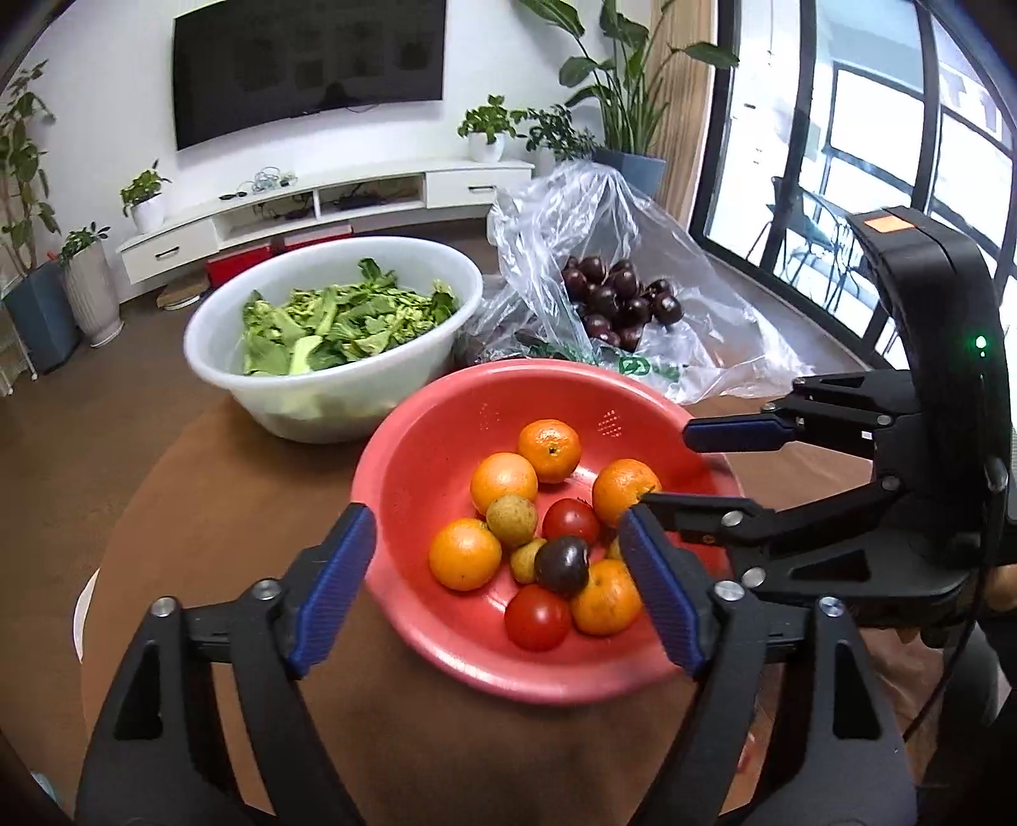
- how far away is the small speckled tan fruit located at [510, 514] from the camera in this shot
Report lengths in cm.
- approximately 18 centimeters
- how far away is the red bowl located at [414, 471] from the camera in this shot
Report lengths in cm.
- approximately 20 centimeters
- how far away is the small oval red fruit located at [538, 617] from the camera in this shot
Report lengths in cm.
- approximately 16 centimeters
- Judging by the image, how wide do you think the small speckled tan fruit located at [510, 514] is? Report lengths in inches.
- approximately 1 inch
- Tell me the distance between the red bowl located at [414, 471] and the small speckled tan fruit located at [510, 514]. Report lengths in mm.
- approximately 57 millimeters
